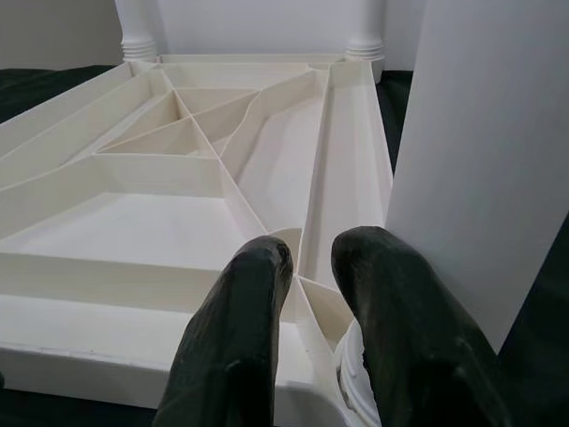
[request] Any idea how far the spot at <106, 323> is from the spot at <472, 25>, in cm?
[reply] 15.5
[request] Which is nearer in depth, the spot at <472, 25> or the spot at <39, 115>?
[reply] spot at <472, 25>
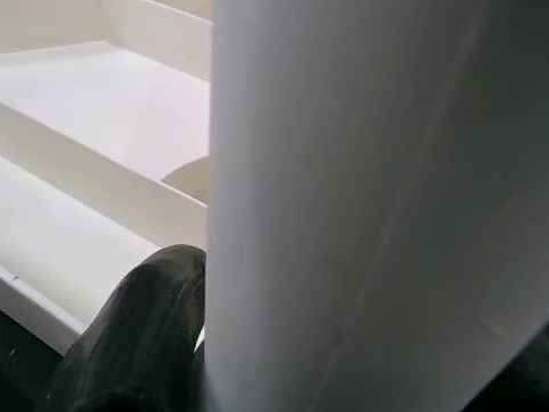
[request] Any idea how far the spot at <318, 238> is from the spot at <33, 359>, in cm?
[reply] 11.8
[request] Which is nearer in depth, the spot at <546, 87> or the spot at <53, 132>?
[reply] spot at <546, 87>
